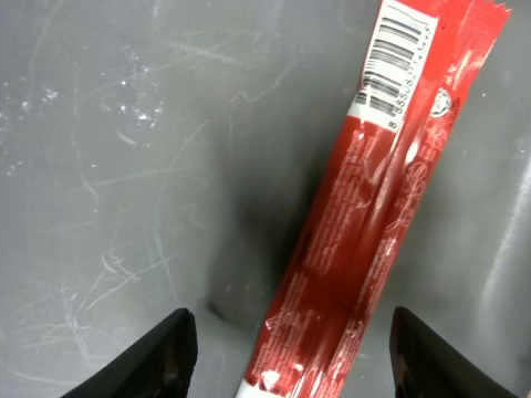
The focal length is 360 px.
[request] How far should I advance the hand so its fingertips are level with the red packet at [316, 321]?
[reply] 6 mm
